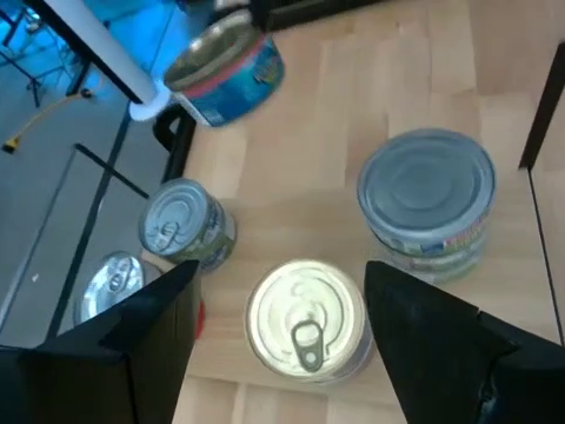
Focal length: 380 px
Input: If the silver lid at pixel (427, 174) stays put, which way does the blue-and-red-labelled tin at pixel (224, 75) go to reach it, right or left? Format: JSON
Output: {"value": "right"}
Input: In the photo, compared with the blue-and-red-labelled tin at pixel (224, 75), is the silver lid at pixel (427, 174) down or up? Format: JSON
Output: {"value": "down"}
